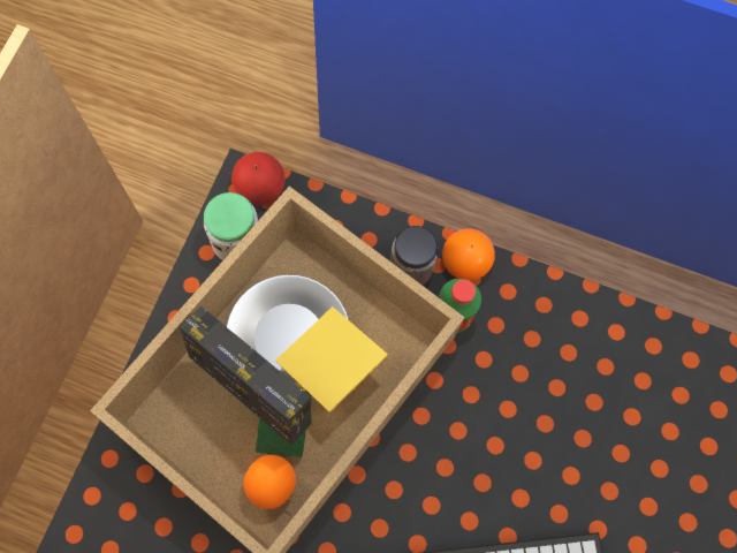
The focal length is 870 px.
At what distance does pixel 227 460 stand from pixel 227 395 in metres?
0.090

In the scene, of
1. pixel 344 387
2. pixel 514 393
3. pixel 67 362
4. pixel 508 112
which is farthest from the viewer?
pixel 67 362

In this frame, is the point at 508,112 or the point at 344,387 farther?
the point at 508,112

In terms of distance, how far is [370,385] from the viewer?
1242 millimetres

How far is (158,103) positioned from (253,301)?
990 mm

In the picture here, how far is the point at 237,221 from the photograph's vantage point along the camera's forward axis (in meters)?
1.203

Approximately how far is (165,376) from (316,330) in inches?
9.11

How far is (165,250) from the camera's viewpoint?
6.431 feet

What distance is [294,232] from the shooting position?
130.9 cm

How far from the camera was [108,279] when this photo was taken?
74.96 inches

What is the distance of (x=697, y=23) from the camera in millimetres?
1257

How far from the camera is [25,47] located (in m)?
1.255

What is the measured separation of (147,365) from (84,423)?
0.790 metres

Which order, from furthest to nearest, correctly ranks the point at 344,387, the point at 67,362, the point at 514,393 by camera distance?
1. the point at 67,362
2. the point at 514,393
3. the point at 344,387

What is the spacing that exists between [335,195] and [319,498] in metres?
0.472

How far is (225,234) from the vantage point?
1.197 metres

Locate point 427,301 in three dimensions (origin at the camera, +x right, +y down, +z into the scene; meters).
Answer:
(0.078, 0.033, 1.161)

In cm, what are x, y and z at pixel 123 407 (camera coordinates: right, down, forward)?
(-33.0, 17.7, 116.4)

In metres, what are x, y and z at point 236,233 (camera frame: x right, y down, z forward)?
(-0.182, -0.060, 1.198)

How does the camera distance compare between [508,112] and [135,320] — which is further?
[135,320]

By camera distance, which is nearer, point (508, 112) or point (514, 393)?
point (514, 393)

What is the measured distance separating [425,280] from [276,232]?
226mm

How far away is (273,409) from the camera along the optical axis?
104.9 cm
